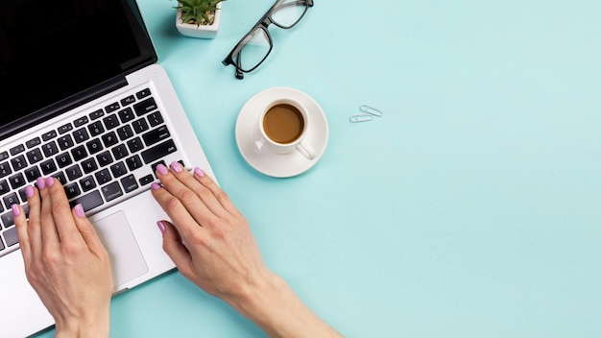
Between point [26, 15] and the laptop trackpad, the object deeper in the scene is the laptop trackpad.
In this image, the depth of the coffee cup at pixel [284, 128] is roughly 32.2in.
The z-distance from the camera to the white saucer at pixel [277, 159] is 32.8in.
